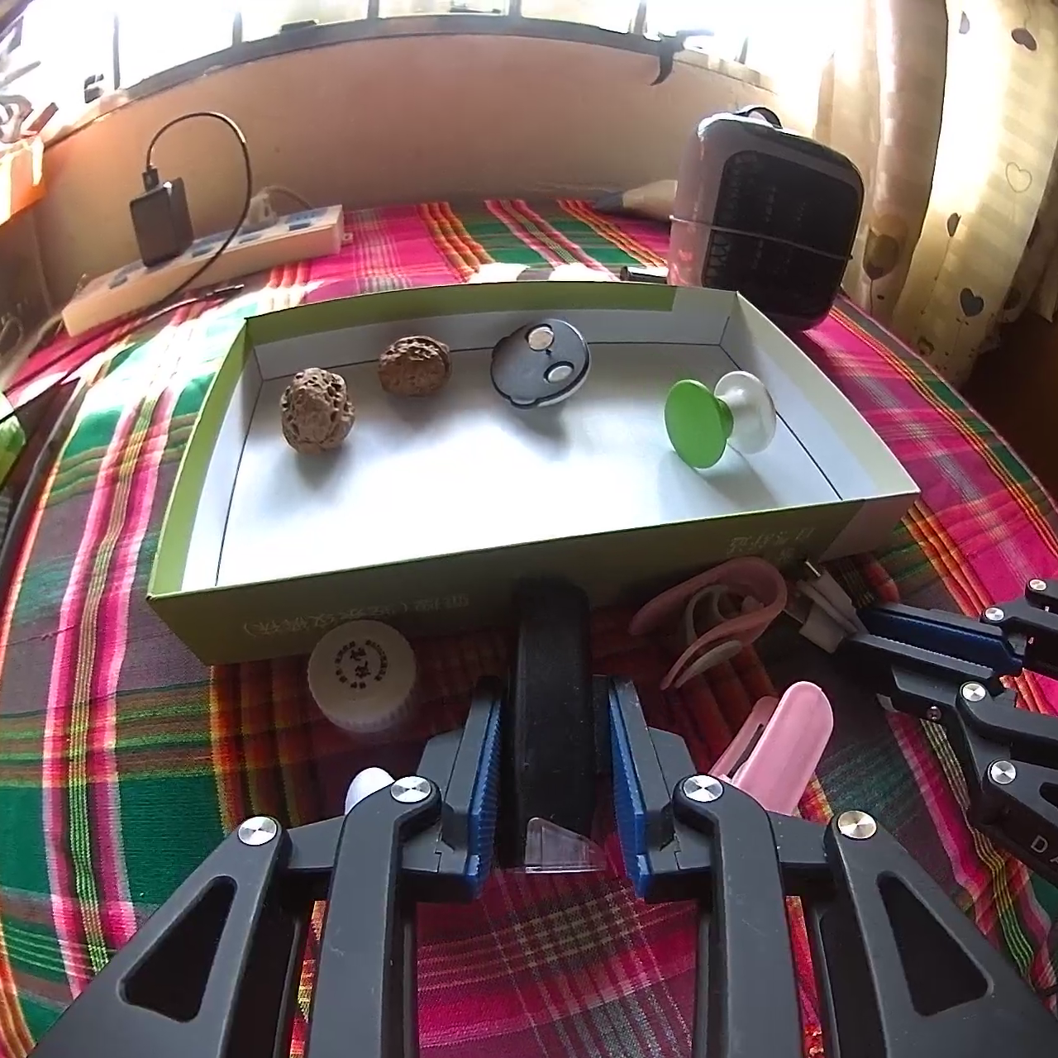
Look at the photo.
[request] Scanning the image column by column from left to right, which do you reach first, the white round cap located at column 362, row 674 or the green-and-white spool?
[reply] The white round cap
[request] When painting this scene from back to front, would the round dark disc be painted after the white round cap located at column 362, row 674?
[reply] No
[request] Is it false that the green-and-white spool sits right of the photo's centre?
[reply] No
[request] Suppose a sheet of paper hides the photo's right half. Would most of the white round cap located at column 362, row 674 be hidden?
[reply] No
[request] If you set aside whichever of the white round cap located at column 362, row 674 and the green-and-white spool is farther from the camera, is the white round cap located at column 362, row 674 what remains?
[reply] Yes
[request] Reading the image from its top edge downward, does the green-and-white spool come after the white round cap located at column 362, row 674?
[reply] No
